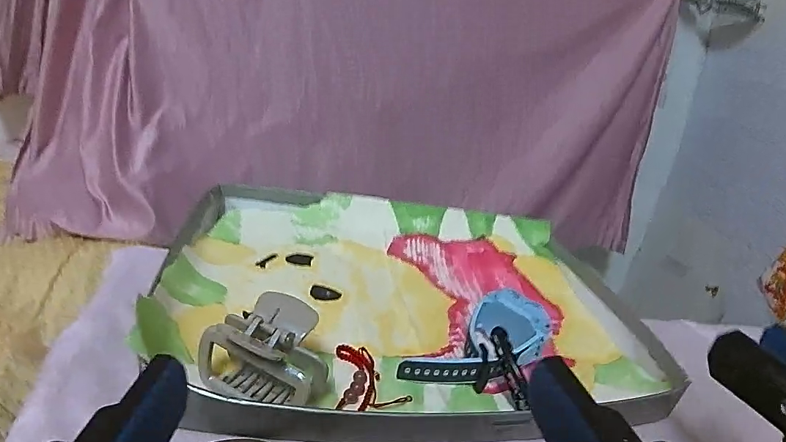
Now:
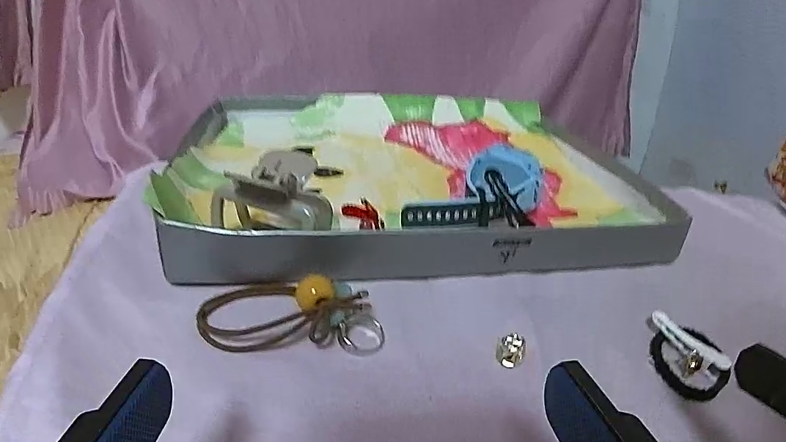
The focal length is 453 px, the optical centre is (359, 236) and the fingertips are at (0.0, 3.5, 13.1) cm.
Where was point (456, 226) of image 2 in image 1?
[453, 387]
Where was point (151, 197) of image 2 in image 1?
[135, 336]
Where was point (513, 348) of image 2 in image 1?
out of view
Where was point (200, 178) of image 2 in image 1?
[189, 288]
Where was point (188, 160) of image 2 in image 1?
[178, 266]
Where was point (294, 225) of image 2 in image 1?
[286, 388]
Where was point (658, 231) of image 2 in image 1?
[655, 401]
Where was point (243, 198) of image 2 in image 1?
[235, 349]
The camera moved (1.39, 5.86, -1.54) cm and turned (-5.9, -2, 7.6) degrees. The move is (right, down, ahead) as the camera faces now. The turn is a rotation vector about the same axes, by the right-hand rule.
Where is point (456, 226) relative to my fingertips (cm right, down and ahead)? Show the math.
Same point in image 1: (453, 387)
Lens distortion: small
Corrected for the turn = (453, 387) rotated by (5.9, 2, -7.6) degrees = (483, 324)
Shift in y = 324 - 226 = 98 px
Pixels from centre = 324 - 236 = 88 px
Depth = (focal length × move down - pixels from centre × move ahead) / shift = (453 × 5.86 - 88 × (-1.54)) / 98 = (2654.58 - (-135.52)) / 98 = 2790.1 / 98 = 28.5 cm
Right of the camera = (x - centre x) × depth / focal length = (456 - 359) × 28.5 / 453 = 6.1 cm
Down from the camera = (y - centre y) × depth / focal length = (226 - 236) × 28.5 / 453 = -0.6 cm
Offset = (right, down, depth) - fingertips = (6.1, -0.6, 28.5) - (0.0, 3.5, 13.1) = (6.1, -4.1, 15.4) cm
Between the fingers? no
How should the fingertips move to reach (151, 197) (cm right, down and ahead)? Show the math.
Same point in image 1: (135, 336)
Lens distortion: too large to triangulate
Depth ≈ 20.1 cm
Right of the camera ≈ -10.0 cm
Down from the camera ≈ -1.9 cm
Offset = (right, down, depth) - fingertips = (-10.0, -1.9, 20.1) - (0.0, 3.5, 13.1) = (-10.0, -5.4, 7.0) cm
Between the fingers? no
